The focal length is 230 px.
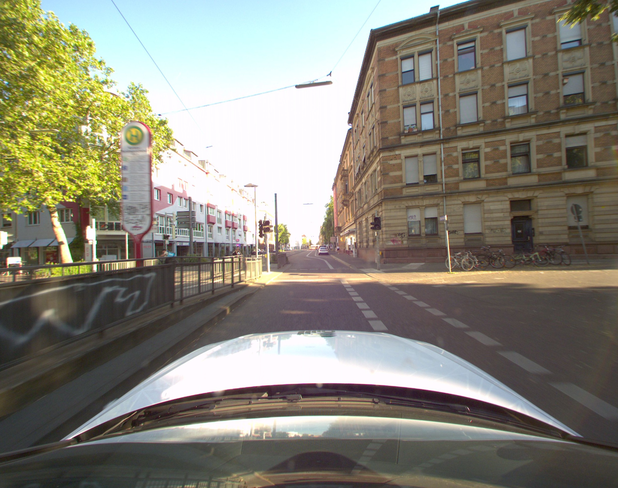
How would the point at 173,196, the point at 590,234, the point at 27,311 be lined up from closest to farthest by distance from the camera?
1. the point at 27,311
2. the point at 590,234
3. the point at 173,196

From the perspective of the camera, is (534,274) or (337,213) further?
(337,213)

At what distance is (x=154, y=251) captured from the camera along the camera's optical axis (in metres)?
28.0

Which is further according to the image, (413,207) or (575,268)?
(413,207)

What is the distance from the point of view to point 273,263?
808 inches

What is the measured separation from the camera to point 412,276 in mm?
10393

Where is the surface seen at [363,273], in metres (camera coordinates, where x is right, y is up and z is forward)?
(2.68, -1.62, 12.21)

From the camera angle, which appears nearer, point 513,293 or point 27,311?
point 27,311

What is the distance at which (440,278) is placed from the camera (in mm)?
9309

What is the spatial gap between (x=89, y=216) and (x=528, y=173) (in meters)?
36.1

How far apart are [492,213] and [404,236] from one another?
561 centimetres

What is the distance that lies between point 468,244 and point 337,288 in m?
12.5

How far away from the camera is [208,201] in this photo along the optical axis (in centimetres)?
4190

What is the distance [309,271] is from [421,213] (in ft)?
30.2

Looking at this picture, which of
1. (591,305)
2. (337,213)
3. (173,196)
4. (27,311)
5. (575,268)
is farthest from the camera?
(337,213)

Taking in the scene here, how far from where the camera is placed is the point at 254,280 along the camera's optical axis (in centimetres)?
1000

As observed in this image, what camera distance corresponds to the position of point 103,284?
2.95m

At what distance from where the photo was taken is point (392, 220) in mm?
16980

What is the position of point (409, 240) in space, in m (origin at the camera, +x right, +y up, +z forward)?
(6.77, 0.18, 16.22)

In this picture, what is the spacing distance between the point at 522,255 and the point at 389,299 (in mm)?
10758

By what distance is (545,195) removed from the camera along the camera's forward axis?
14.4 meters

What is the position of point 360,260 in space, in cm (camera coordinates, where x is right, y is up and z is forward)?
(436, -166, 2148)

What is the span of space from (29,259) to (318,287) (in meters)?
35.6
